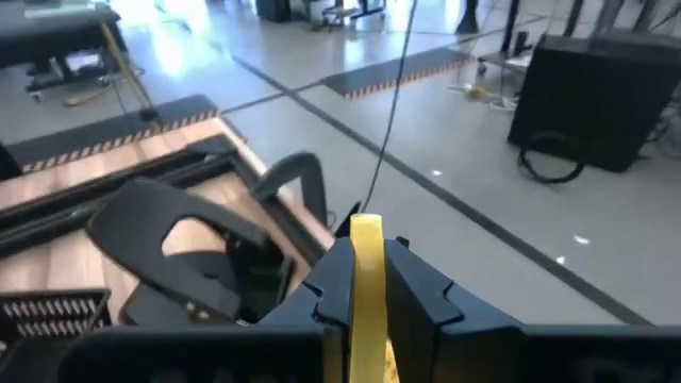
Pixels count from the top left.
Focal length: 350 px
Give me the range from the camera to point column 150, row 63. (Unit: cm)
about 370.2 centimetres
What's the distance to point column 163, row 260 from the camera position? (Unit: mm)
about 250 millimetres
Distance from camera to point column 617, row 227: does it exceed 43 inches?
yes
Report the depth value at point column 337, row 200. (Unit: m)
about 1.751 metres
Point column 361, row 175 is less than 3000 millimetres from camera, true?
yes
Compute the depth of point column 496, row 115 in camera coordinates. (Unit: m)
about 2.359 metres
